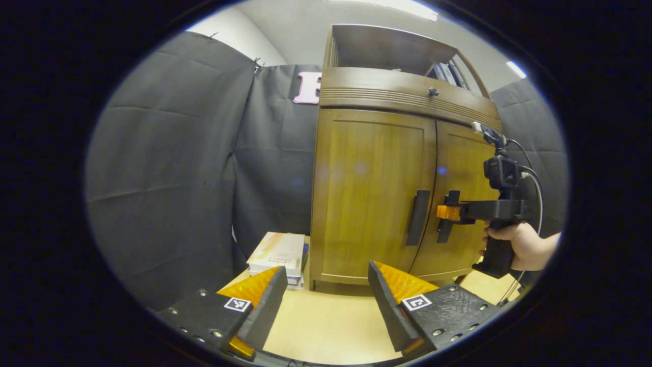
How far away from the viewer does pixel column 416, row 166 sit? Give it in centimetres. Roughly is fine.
26 cm.

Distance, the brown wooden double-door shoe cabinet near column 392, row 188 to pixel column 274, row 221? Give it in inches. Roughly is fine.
22 in.

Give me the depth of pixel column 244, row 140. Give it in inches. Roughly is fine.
25 in.

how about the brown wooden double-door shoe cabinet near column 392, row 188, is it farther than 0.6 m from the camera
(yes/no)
No.

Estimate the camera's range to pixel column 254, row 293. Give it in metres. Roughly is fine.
0.08 m.

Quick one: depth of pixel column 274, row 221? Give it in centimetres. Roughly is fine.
67 cm.

